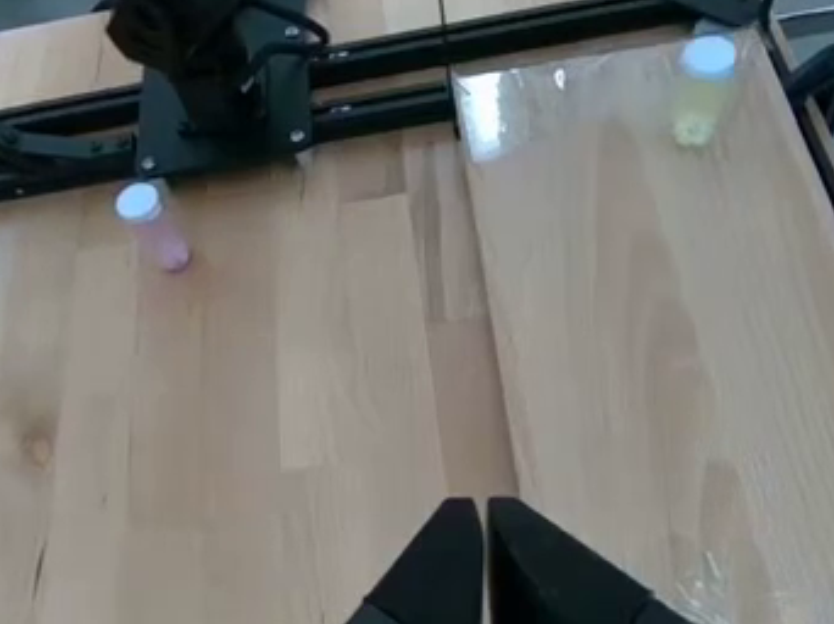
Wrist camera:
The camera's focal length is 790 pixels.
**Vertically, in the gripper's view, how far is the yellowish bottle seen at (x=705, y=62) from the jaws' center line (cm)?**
Up by 7.6 cm.

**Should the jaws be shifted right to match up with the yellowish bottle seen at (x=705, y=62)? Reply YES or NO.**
YES.

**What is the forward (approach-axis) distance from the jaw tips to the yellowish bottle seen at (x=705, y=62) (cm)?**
About 35.3 cm.

